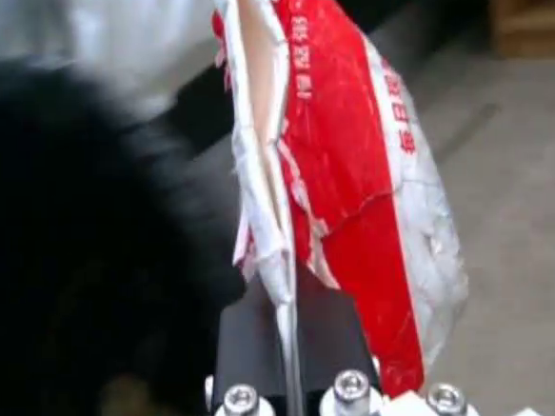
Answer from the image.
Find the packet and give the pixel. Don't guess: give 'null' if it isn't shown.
x=316, y=157

